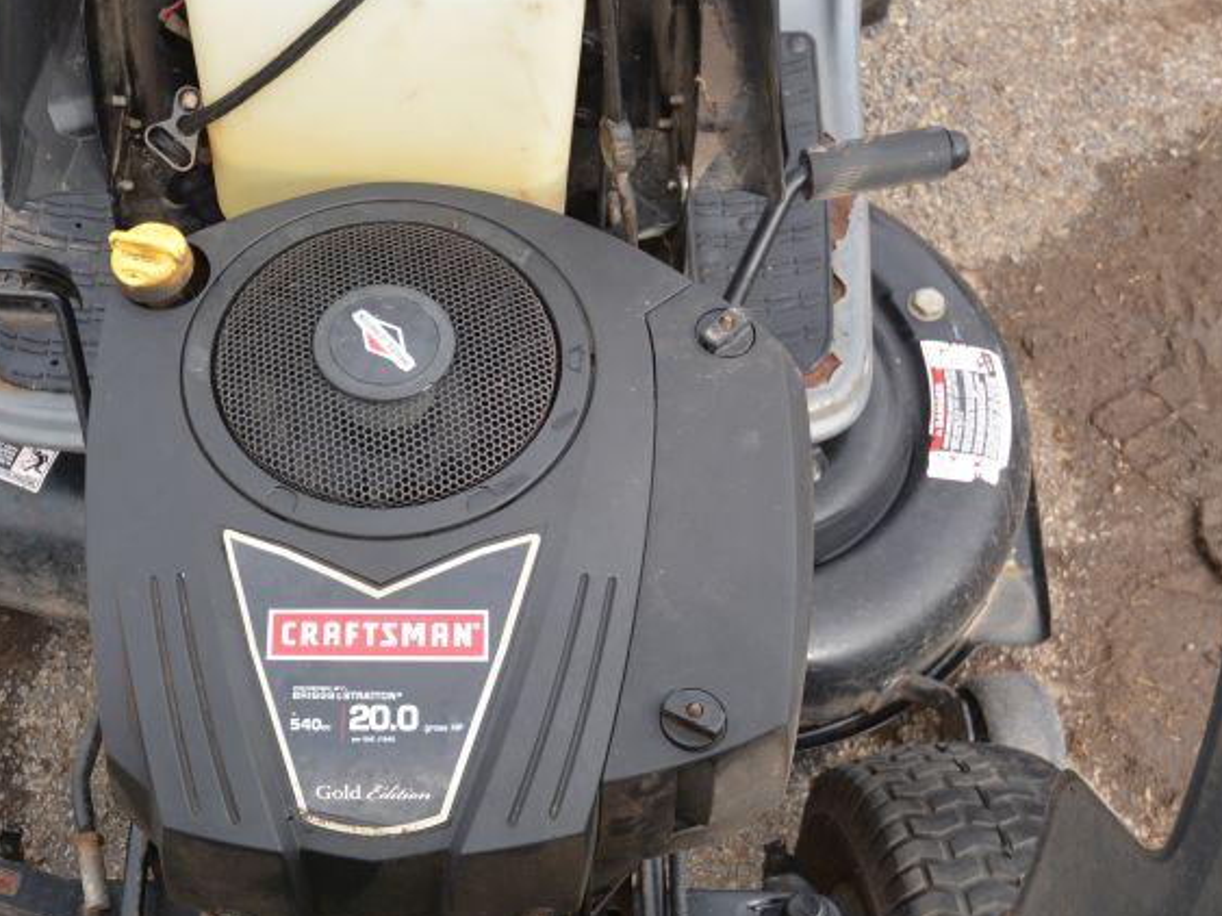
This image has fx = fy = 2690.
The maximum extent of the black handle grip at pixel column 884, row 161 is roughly 0.11 m.
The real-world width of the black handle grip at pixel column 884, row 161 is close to 0.03 m.
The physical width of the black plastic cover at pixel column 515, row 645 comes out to 0.44 m.
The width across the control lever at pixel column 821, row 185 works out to 0.03 m.
